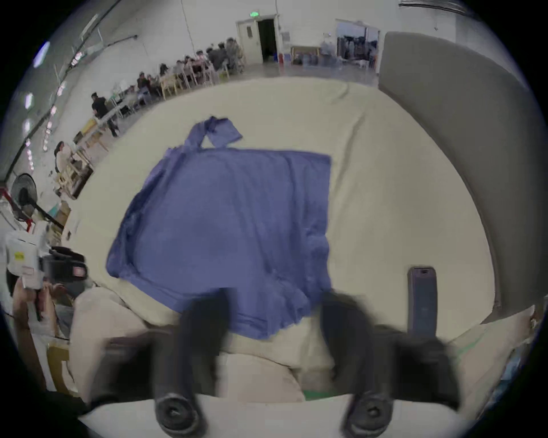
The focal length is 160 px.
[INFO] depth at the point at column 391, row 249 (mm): 249
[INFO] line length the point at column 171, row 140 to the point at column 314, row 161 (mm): 567
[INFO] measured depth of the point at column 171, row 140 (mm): 526
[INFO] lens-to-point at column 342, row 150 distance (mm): 382
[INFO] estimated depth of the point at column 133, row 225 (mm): 298
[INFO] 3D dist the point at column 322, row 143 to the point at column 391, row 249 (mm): 321
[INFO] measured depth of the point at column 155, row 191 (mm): 361
